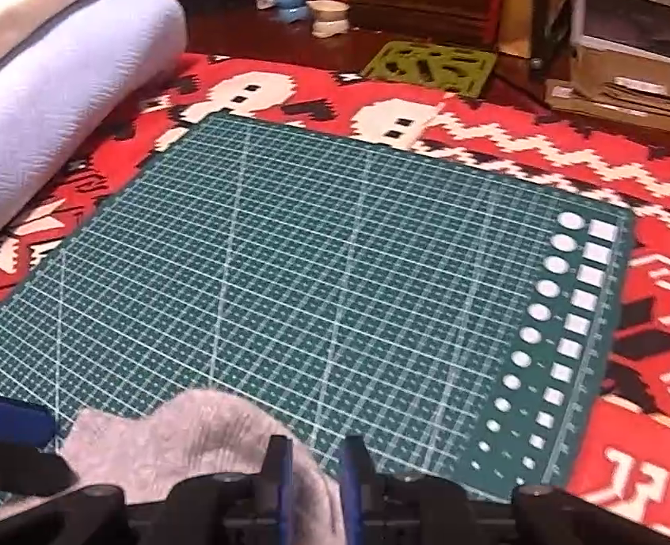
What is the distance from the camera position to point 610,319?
0.256 meters

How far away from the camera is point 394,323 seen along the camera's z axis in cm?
26.8

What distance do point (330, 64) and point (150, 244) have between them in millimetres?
1399

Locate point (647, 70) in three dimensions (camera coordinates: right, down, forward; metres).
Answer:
(0.862, -0.563, 1.391)

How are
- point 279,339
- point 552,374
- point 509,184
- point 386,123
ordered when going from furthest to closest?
point 386,123 > point 509,184 > point 279,339 > point 552,374

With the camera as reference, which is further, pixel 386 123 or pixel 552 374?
pixel 386 123

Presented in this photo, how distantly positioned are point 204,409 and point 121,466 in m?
0.057

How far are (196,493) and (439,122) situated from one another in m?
0.354

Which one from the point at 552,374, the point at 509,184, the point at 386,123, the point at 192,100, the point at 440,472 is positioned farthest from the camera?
the point at 192,100

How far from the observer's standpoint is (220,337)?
272 millimetres

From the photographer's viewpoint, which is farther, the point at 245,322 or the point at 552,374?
the point at 245,322

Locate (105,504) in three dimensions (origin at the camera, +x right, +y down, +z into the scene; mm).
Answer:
(-33, 33, 75)

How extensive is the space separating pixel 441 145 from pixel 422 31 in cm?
140.2

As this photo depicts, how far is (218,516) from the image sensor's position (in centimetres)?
7.9

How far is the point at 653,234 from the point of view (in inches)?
11.71

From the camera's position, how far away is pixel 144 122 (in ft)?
1.416

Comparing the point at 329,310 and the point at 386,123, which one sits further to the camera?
the point at 386,123

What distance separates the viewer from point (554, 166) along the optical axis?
35.2 centimetres

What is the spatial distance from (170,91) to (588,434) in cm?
41.0

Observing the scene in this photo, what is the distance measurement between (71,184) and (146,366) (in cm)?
18.9

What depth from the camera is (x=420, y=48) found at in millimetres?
1498

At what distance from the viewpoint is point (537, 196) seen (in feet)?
1.066

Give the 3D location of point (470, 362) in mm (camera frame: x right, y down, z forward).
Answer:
(59, 38, 249)
